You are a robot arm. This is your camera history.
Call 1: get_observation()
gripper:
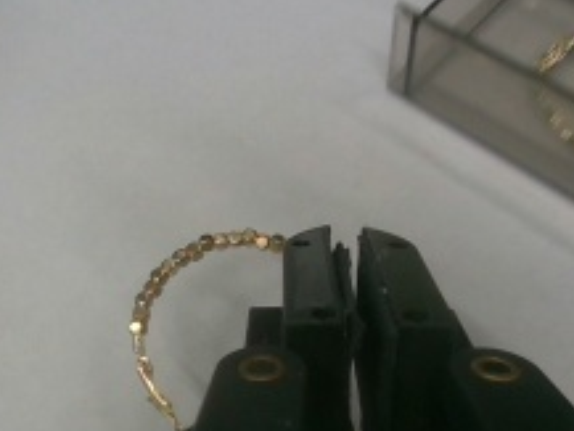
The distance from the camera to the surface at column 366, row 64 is 17.7 centimetres.
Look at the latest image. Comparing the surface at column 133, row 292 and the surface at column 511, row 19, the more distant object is the surface at column 511, row 19.
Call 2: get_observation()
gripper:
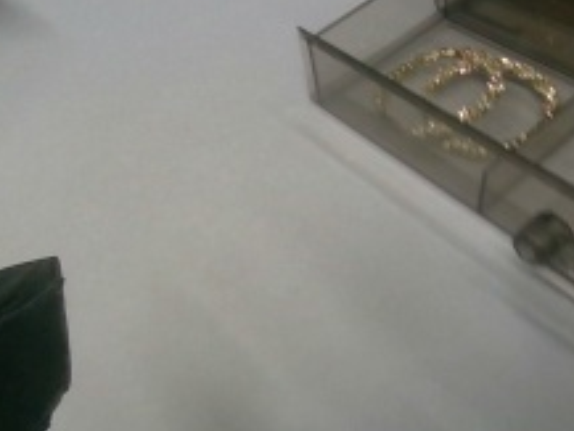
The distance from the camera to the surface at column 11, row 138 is 22.9 centimetres.
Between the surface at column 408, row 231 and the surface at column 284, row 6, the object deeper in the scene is the surface at column 284, row 6.
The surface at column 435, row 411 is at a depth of 13.6 centimetres.
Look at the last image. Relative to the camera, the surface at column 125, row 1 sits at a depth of 28.6 centimetres.
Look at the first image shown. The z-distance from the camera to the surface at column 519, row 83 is 13.3 centimetres.
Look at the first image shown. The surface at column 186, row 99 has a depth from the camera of 17.4 centimetres.
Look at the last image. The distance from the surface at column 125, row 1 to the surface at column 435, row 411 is 24.2 centimetres.
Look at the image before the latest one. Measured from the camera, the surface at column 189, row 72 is 18.0 centimetres away.
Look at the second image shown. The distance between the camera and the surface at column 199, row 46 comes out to 25.1 centimetres.
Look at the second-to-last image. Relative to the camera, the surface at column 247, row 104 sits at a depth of 17.2 centimetres.
